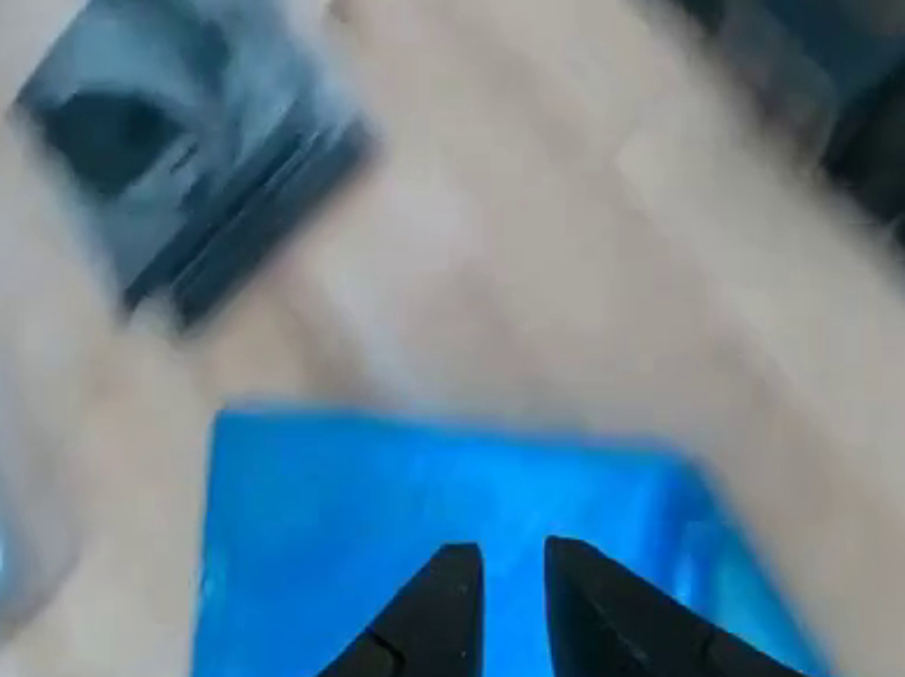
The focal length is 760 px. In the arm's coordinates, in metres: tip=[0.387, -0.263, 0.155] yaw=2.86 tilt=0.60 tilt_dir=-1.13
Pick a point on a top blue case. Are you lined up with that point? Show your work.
Top blue case: pixel (385, 501)
Going straight down, the gripper lands at: (648, 523)
Offset right in the picture ≈ -0.089 m
Offset up in the picture ≈ 0.006 m
Picture right, in the arm's axes = (cos(yaw), sin(yaw)) = (cos(2.86), sin(2.86)) = (-0.961, 0.278)
Picture up, in the arm's axes = (-sin(yaw), cos(yaw)) = (-0.278, -0.961)
Move = offset right × picture right + offset up × picture up = -0.089 × (-0.961, 0.278) + 0.006 × (-0.278, -0.961) = (0.084, -0.031) m
Goal = tip + move = (0.387, -0.263) + (0.084, -0.031) = (0.471, -0.294) m
Distance to move = √(0.084² + (-0.031)²) = 0.090 m
Lined up (within 0.02 m)? 0.090 ≥ 0.02, so no
